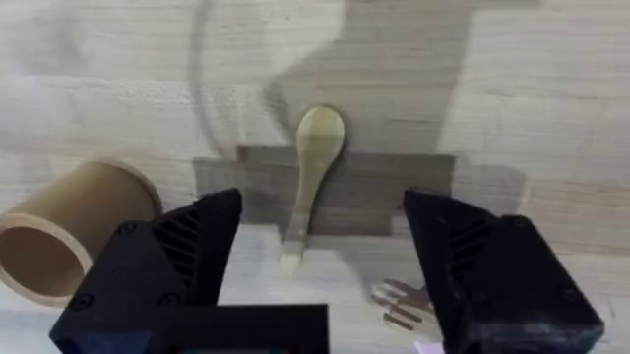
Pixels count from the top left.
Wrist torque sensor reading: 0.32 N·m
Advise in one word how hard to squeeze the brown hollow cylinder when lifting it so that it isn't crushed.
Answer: Gently
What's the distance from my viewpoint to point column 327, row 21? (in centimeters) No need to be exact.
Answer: 17 centimeters.
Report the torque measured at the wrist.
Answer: 0.32 N·m
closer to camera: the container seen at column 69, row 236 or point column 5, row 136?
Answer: The container seen at column 69, row 236.
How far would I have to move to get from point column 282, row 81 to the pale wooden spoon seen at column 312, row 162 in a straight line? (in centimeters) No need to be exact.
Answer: 5 centimeters.
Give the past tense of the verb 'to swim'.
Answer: Swam
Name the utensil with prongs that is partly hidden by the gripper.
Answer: A fork
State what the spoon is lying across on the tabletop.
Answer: A dark grey rectangle
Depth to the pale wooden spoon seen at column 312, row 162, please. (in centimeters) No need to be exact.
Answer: 20 centimeters.
